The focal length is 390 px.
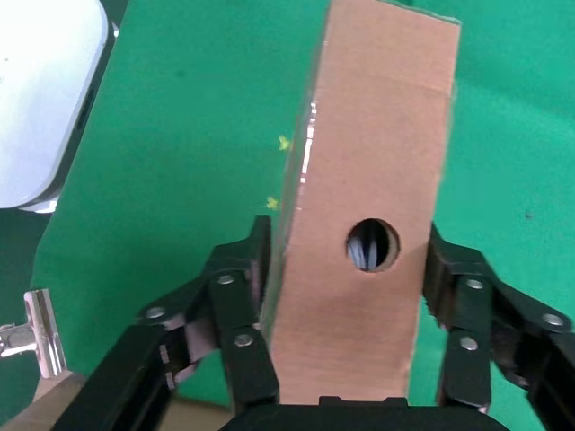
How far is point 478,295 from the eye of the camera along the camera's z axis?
0.10 meters

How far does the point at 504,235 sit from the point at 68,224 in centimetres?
42.1

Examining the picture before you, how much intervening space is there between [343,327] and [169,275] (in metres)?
0.28

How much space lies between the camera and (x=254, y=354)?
0.290 feet

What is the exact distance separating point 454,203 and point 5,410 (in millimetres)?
470

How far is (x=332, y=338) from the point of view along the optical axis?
13.4 cm

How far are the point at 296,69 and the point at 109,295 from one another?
0.920 ft

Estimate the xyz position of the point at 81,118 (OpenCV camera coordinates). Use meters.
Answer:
(-0.200, -0.094, 0.399)

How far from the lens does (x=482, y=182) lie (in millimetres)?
378

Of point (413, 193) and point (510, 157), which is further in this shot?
point (510, 157)

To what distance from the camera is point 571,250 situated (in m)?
0.37

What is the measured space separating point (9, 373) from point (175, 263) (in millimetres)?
185

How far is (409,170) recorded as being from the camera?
0.14 metres

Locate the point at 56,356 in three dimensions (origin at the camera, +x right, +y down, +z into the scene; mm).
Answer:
(-201, 123, 356)

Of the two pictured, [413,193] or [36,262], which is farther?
[36,262]

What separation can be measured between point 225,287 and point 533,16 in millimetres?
451

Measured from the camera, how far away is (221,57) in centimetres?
39.0

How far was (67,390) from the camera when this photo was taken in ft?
1.11

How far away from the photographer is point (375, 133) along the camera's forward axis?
14.2cm

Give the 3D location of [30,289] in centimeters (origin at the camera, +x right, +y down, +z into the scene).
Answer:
(-23.3, 6.8, 37.4)

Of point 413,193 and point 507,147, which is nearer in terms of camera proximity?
point 413,193
